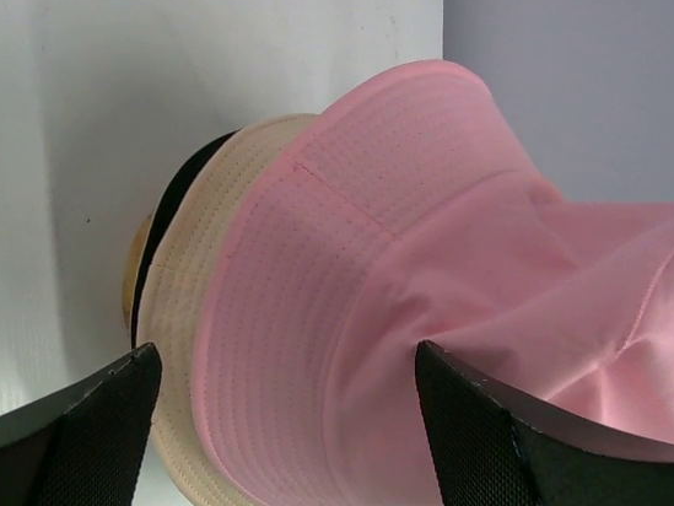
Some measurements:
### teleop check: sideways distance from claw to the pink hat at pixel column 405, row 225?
From here, 0.044 metres to the right.

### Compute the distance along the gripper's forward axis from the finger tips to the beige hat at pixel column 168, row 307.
Around 0.050 metres to go.

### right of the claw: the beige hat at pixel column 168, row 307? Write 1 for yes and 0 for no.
0

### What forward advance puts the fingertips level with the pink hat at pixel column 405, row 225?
About 0.047 metres, forward only.

